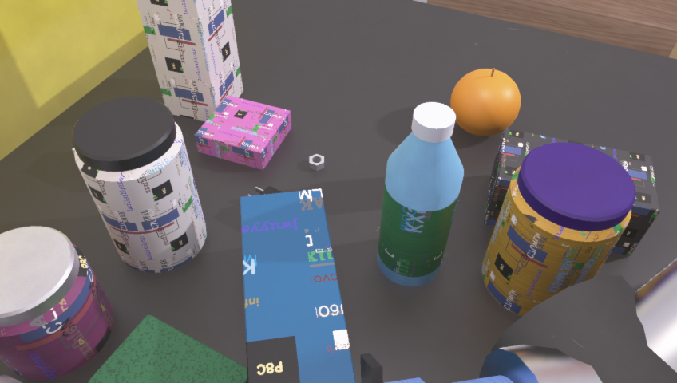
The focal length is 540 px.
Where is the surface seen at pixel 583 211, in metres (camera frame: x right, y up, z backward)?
(0.170, -0.014, -0.378)

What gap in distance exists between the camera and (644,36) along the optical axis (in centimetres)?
140.4

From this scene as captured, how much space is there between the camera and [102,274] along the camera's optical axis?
0.499m

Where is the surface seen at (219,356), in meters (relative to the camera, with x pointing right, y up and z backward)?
(-0.090, -0.124, -0.408)

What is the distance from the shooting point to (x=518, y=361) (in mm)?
305

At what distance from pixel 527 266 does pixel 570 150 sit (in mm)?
96

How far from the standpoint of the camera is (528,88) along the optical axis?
27.66 inches

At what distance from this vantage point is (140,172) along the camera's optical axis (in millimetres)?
410

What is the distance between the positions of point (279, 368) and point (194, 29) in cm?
36.0

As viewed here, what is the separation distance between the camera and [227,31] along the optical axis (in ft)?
2.012

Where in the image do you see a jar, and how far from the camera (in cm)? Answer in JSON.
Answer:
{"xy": [140, 182], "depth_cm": 41.3}

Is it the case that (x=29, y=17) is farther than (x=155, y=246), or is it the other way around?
(x=29, y=17)

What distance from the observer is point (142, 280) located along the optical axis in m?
0.495

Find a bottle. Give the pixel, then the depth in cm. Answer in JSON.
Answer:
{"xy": [420, 198], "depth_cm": 40.8}

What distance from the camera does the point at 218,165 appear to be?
0.599 meters

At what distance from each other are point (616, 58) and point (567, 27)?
800 mm

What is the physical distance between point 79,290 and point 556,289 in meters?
0.363

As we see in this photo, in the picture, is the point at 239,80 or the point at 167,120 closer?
the point at 167,120

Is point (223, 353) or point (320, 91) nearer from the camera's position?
point (223, 353)
